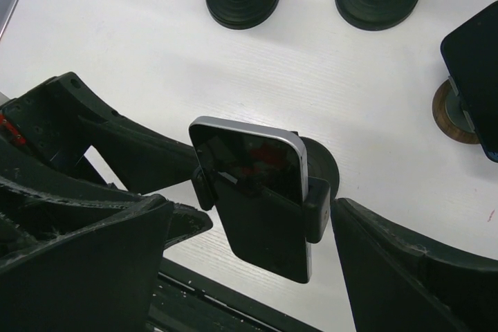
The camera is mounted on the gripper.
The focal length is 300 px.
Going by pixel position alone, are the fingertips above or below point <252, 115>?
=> below
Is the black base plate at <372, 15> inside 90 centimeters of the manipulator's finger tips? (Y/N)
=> Y
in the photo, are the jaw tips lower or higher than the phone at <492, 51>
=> lower
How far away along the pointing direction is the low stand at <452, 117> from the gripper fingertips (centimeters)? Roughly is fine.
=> 20 centimeters
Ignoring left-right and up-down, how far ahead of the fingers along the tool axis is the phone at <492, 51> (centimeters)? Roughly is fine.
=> 19 centimeters
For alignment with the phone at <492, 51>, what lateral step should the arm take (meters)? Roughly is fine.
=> right by 0.24 meters
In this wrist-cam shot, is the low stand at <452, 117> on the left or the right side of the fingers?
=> right
